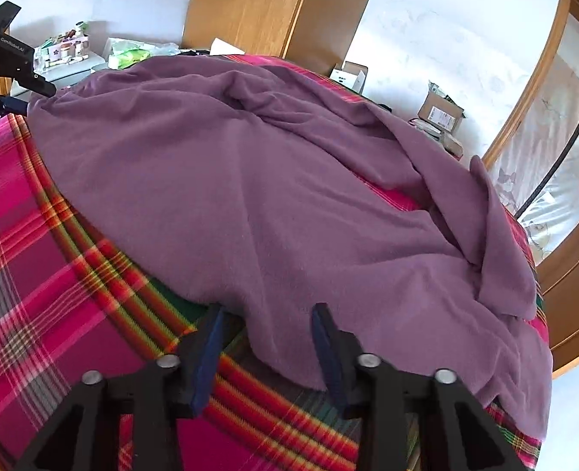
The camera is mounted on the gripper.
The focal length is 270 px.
Question: Find the depth of the spot at column 188, row 407. I need it in meters.
Answer: 0.060 m.

Question: Is the spot at column 388, row 92 more distant from the camera than 1.8 m? True or false?
Answer: False.

Question: Now find how far the spot at column 361, row 406 is from the spot at column 483, row 164. I need it in meters.
Answer: 0.244 m.

Question: So how far is the spot at column 188, row 407 from the spot at column 244, row 61 in meters?
Answer: 0.566 m.

